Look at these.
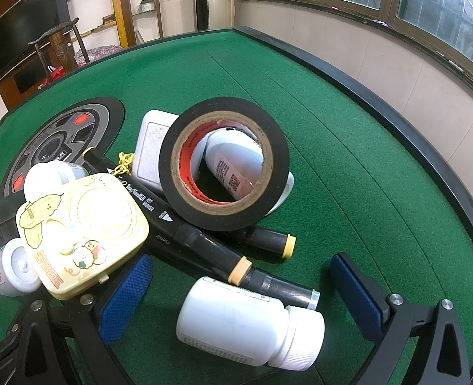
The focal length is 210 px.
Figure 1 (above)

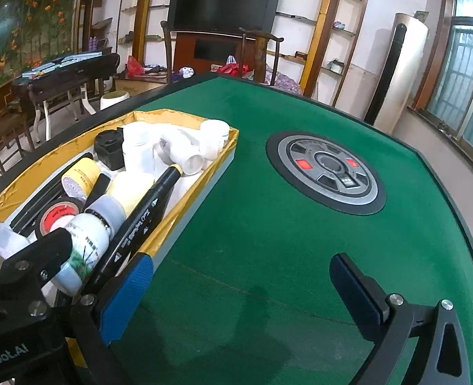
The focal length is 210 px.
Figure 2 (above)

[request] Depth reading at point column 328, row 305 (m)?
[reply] 0.156 meters
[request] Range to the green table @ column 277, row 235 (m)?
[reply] 0.210 meters
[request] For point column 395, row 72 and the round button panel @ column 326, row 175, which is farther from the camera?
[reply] Point column 395, row 72
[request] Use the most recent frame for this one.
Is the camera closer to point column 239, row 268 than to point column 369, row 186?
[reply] Yes
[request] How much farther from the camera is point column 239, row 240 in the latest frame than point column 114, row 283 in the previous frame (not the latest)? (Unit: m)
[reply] 0.121 meters
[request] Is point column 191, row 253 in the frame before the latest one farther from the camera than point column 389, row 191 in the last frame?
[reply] No
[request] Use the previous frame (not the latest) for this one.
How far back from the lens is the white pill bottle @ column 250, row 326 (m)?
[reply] 0.070 meters
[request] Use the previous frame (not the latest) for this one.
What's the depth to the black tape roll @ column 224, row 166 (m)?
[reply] 0.123 meters
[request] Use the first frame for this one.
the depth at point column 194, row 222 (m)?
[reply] 0.099 meters
